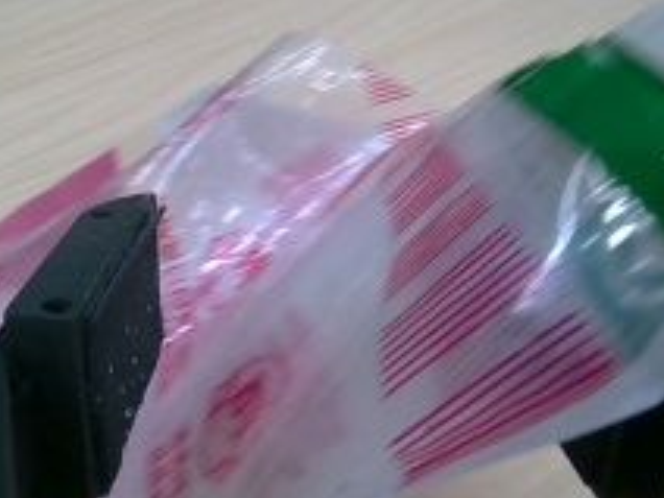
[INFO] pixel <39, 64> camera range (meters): 0.310
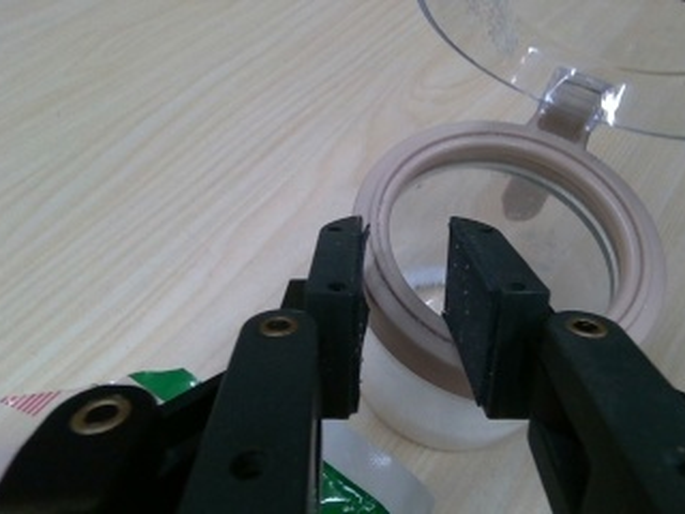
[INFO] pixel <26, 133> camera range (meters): 0.267
